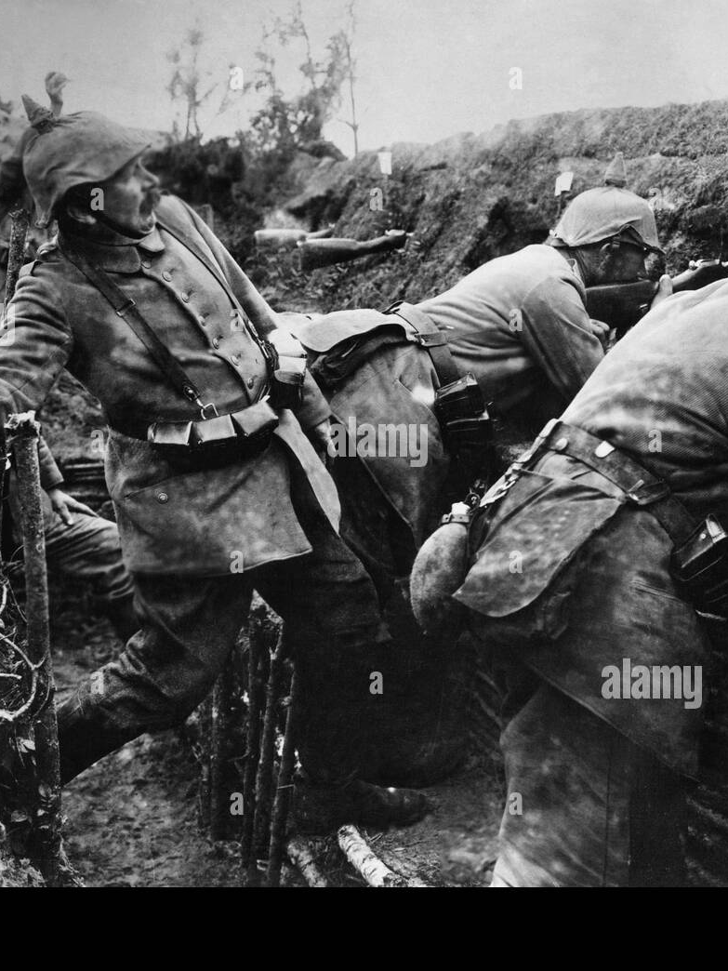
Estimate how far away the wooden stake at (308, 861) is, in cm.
418.8
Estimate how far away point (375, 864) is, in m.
3.945
